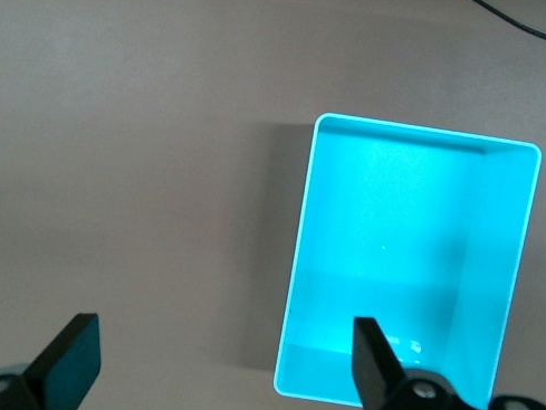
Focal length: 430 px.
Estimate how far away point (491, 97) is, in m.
0.533
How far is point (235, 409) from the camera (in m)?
0.580
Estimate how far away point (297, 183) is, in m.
0.552
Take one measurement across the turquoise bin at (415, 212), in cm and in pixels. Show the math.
True size ≈ 24.7 cm
Edges: (296, 251), (514, 286)
Size in pixels = √((514 − 296)² + (286 − 251)²) = 221 px
